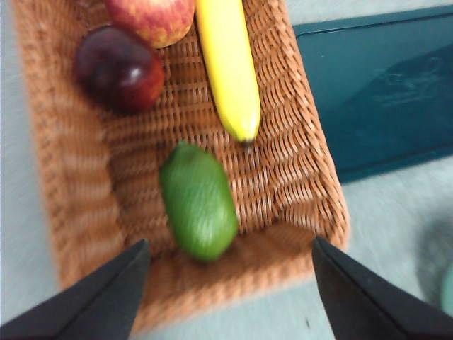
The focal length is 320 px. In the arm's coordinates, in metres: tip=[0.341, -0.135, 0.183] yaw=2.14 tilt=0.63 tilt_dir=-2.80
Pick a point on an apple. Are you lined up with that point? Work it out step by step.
Apple: pixel (153, 15)
Going straight down, the gripper lands at: (210, 250)
Error right in the image ≈ -0.045 m
Error up in the image ≈ 0.165 m
Image right, in the arm's axes = (cos(yaw), sin(yaw)) = (cos(2.14), sin(2.14)) = (-0.539, 0.842)
Image up, in the arm's axes = (-sin(yaw), cos(yaw)) = (-0.842, -0.539)
Move = error right × image right + error up × image up = -0.045 × (-0.539, 0.842) + 0.165 × (-0.842, -0.539) = (-0.115, -0.127) m
New position = tip + move = (0.341, -0.135) + (-0.115, -0.127) = (0.226, -0.262) m
Distance to move = √((-0.115)² + (-0.127)²) = 0.171 m
Lined up (within 0.02 m)? 0.171 ≥ 0.02, so no
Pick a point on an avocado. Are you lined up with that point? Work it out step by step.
Avocado: pixel (198, 201)
Going straight down, the gripper lands at: (210, 250)
Error right in the image ≈ -0.009 m
Error up in the image ≈ 0.032 m
Image right, in the arm's axes = (cos(yaw), sin(yaw)) = (cos(2.14), sin(2.14)) = (-0.539, 0.842)
Image up, in the arm's axes = (-sin(yaw), cos(yaw)) = (-0.842, -0.539)
Move = error right × image right + error up × image up = -0.009 × (-0.539, 0.842) + 0.032 × (-0.842, -0.539) = (-0.022, -0.025) m
New position = tip + move = (0.341, -0.135) + (-0.022, -0.025) = (0.319, -0.160) m
Distance to move = √((-0.022)² + (-0.025)²) = 0.033 m
Lined up (within 0.02 m)? 0.033 ≥ 0.02, so no
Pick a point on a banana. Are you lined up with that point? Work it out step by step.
Banana: pixel (228, 64)
Going straight down, the gripper lands at: (210, 250)
Error right in the image ≈ 0.013 m
Error up in the image ≈ 0.145 m
Image right, in the arm's axes = (cos(yaw), sin(yaw)) = (cos(2.14), sin(2.14)) = (-0.539, 0.842)
Image up, in the arm's axes = (-sin(yaw), cos(yaw)) = (-0.842, -0.539)
Move = error right × image right + error up × image up = 0.013 × (-0.539, 0.842) + 0.145 × (-0.842, -0.539) = (-0.129, -0.067) m
New position = tip + move = (0.341, -0.135) + (-0.129, -0.067) = (0.212, -0.202) m
Distance to move = √((-0.129)² + (-0.067)²) = 0.145 m
Lined up (within 0.02 m)? 0.145 ≥ 0.02, so no
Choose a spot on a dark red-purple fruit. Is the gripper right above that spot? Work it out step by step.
Dark red-purple fruit: pixel (116, 68)
Going straight down, the gripper lands at: (210, 250)
Error right in the image ≈ -0.067 m
Error up in the image ≈ 0.120 m
Image right, in the arm's axes = (cos(yaw), sin(yaw)) = (cos(2.14), sin(2.14)) = (-0.539, 0.842)
Image up, in the arm's axes = (-sin(yaw), cos(yaw)) = (-0.842, -0.539)
Move = error right × image right + error up × image up = -0.067 × (-0.539, 0.842) + 0.120 × (-0.842, -0.539) = (-0.065, -0.121) m
New position = tip + move = (0.341, -0.135) + (-0.065, -0.121) = (0.276, -0.256) m
Distance to move = √((-0.065)² + (-0.121)²) = 0.137 m
Lined up (within 0.02 m)? 0.137 ≥ 0.02, so no
